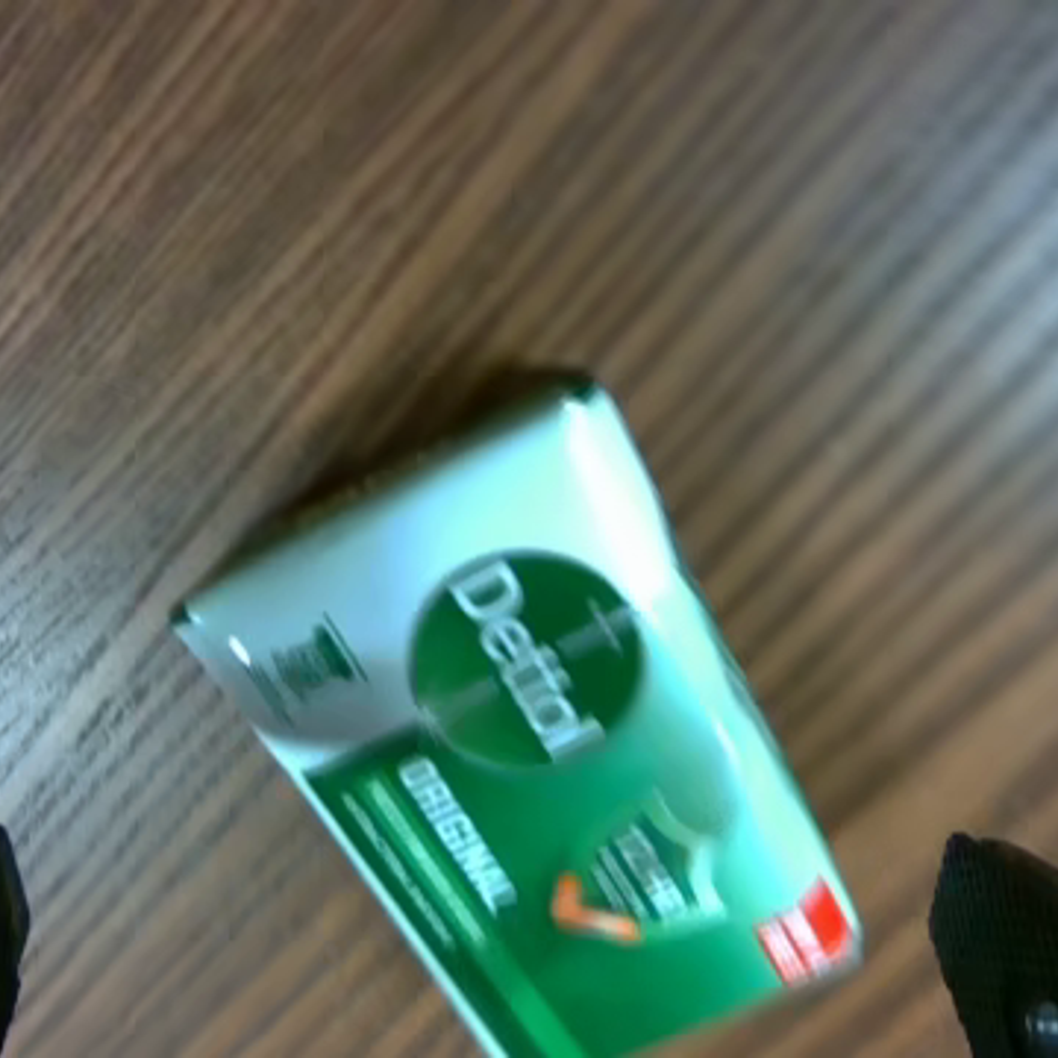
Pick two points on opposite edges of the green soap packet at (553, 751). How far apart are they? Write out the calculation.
Actual span ~ 5.4 cm
Opposite edges: (348, 850), (732, 666)
Span in pixels = sqrt((732 - 348)**2 + (850 - 666)**2) = 426 px
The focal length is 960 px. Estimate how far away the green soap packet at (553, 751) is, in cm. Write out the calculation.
Distance = focal length * actual span / span in pixels = 960 * 5.4 / 426 = 12.2 cm
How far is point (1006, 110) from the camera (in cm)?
11.8
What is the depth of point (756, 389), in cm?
12.8
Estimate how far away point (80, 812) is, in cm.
14.6
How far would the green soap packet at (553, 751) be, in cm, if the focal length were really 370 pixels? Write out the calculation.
Distance = focal length * actual span / span in pixels = 370 * 5.4 / 426 = 4.7 cm
